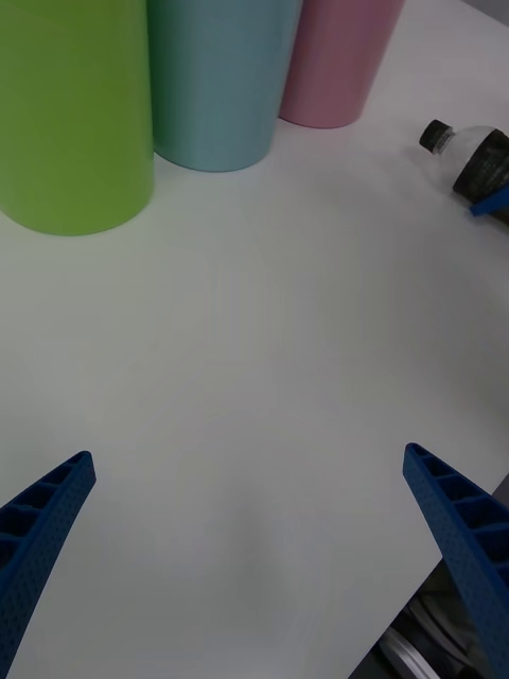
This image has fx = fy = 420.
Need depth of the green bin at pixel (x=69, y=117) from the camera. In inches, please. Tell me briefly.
About 10.5 in from the camera.
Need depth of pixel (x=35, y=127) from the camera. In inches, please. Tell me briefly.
About 10.5 in from the camera.
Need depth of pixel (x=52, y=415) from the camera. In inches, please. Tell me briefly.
About 11.2 in from the camera.
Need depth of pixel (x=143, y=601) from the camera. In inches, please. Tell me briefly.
About 9.8 in from the camera.
